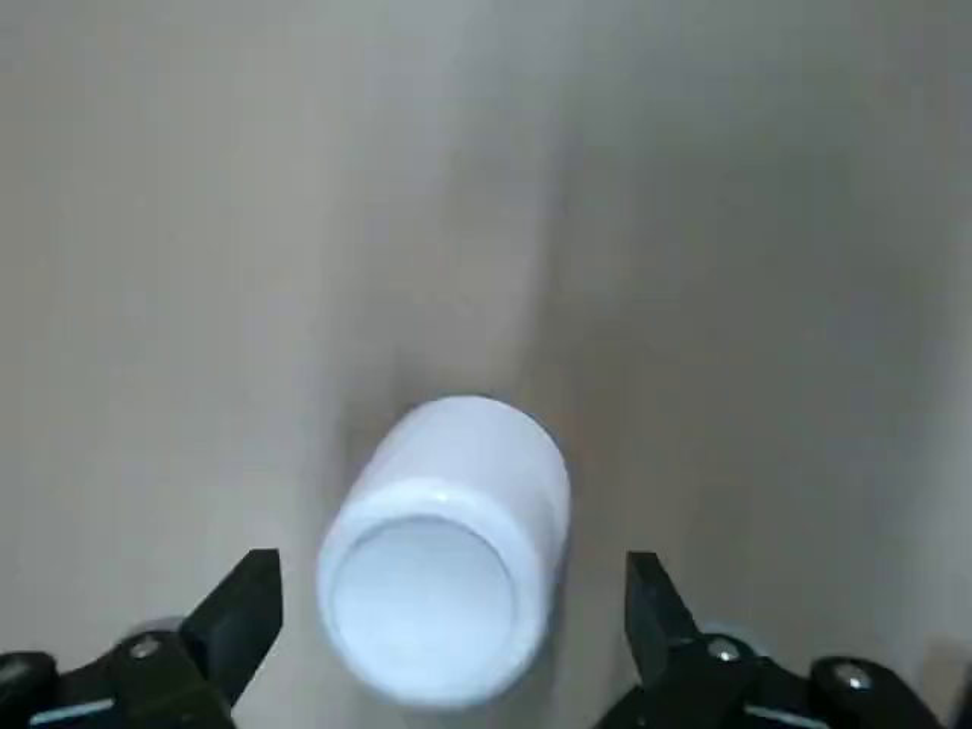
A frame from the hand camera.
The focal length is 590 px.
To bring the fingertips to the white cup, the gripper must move 0.2 cm left, 1.1 cm up and 2.1 cm back.
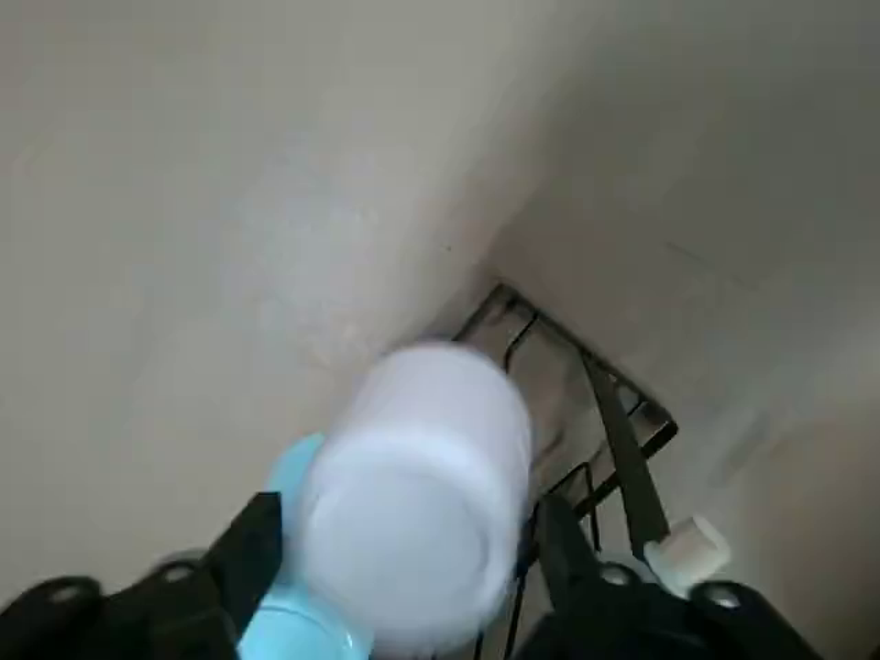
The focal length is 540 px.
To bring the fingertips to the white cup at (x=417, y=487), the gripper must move 0.1 cm right, 0.9 cm up and 0.5 cm back.
